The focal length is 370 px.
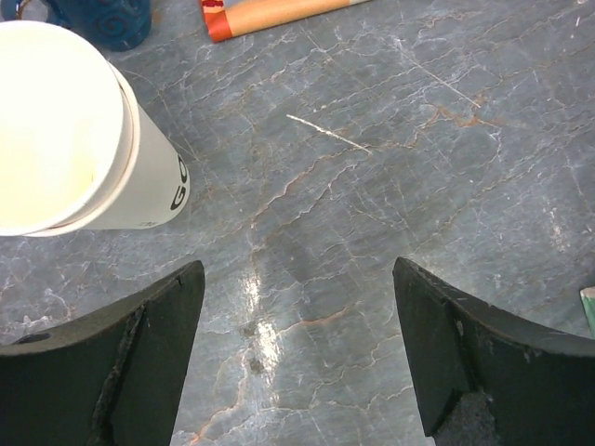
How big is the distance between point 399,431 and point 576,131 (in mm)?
253

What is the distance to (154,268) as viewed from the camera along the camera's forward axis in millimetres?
265

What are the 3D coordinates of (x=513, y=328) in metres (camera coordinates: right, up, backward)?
(0.047, -0.023, -0.081)

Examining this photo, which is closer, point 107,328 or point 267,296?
point 107,328

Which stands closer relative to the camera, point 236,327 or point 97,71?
point 97,71

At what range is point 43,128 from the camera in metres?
0.145

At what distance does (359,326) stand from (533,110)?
207 millimetres

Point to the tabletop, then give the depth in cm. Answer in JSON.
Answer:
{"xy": [373, 186], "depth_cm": 26.7}

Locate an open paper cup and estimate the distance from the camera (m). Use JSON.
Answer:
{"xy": [65, 121], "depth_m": 0.145}

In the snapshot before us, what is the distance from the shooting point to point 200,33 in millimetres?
282

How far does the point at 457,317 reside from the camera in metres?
0.090

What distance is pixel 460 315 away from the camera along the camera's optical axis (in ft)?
0.296

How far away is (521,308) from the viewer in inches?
10.07

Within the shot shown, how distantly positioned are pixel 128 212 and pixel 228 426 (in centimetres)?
16.7

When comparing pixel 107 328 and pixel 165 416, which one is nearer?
pixel 107 328

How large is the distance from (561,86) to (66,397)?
34.2 cm

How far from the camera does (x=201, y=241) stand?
0.873 ft

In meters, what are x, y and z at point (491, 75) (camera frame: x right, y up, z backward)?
(0.143, 0.113, -0.273)

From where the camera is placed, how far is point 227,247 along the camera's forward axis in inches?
10.44
